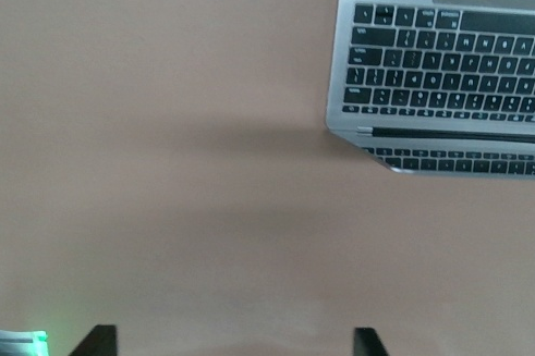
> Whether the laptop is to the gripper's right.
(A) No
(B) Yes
B
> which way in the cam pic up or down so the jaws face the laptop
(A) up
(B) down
A
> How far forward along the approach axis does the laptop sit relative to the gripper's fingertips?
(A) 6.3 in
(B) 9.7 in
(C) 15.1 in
B
